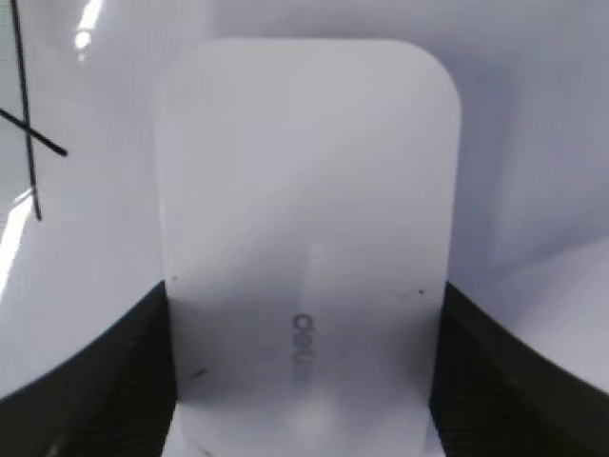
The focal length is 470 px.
[request] does the point at column 312, row 49 exceed 0.04 metres in distance from the camera
(Y/N)
[reply] Y
[request] How much distance separates the camera from the eraser at column 304, row 239?
[reply] approx. 0.098 metres
[request] How far back from the lens is the point at column 115, row 174?
[reply] approx. 0.137 metres
[request] What's the z-distance of the point at column 59, row 270 from the camera?
[reply] approx. 0.153 metres
[request] Please tell me the depth of the point at column 41, row 181 as seen from the camera.
[reply] approx. 0.142 metres
[request] Camera distance of the point at column 163, row 418?
[reply] approx. 0.098 metres
[request] i need the depth for the point at column 448, row 24
[reply] approx. 0.109 metres
